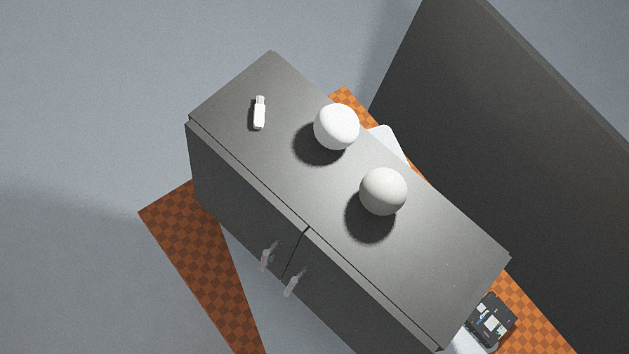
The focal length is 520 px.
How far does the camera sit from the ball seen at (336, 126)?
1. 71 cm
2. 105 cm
1.
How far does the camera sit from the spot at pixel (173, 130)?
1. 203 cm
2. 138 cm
1.
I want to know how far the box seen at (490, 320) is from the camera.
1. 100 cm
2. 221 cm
1.
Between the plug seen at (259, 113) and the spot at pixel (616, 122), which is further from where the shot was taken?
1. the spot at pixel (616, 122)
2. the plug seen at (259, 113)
1.
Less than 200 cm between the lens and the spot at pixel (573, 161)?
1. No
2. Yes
2.
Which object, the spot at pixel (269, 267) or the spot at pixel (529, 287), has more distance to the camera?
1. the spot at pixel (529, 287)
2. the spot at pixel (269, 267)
1.
